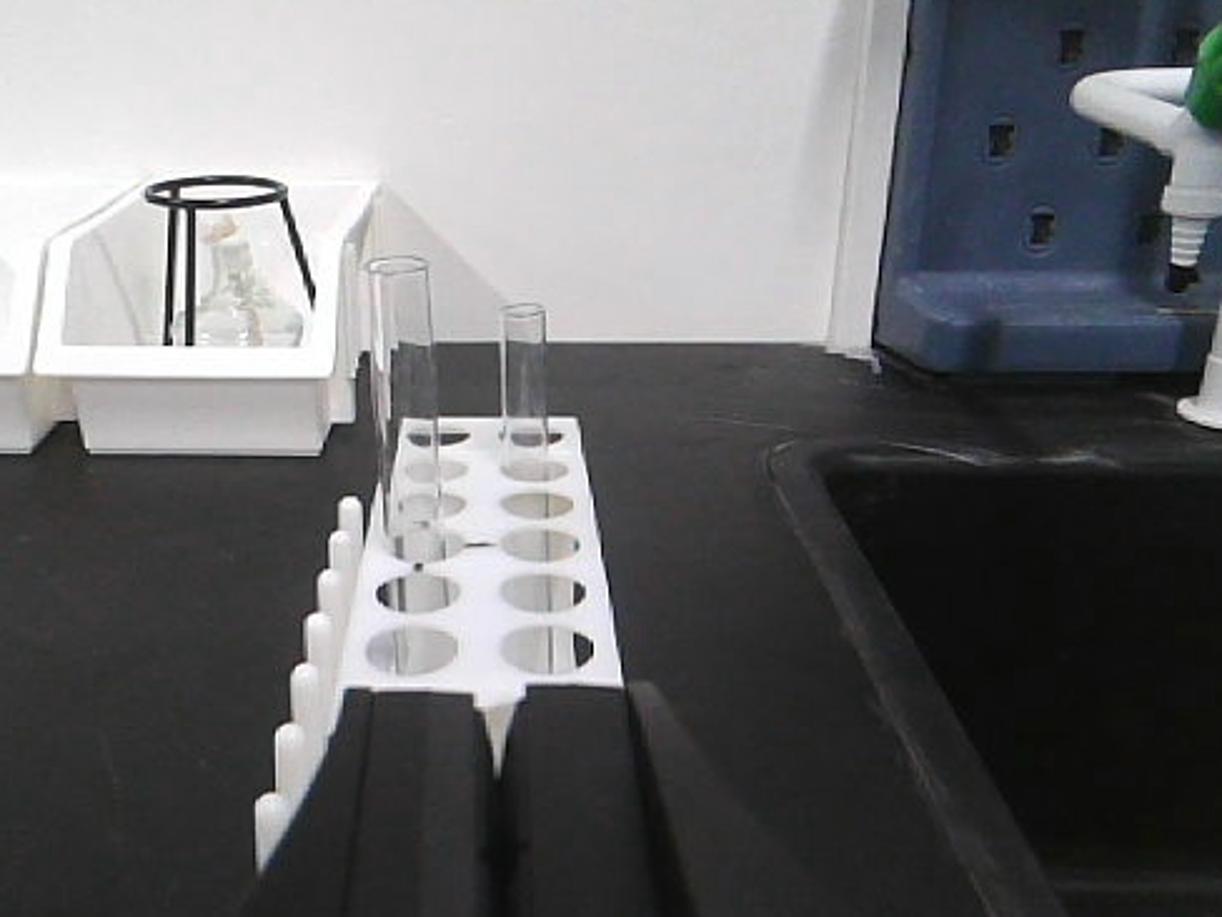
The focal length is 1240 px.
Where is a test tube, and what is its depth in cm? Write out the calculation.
Pixel: (524, 349)
Endpoints: (524, 304), (524, 477)
Size in pixels = 477 - 304 = 173 px
Real size: about 5.6 cm
Depth = focal length * real size / size in pixels = 1240 * 5.6 / 173 = 40.1 cm
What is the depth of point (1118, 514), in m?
0.665
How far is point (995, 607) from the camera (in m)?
0.685
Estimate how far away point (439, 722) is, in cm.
10.7
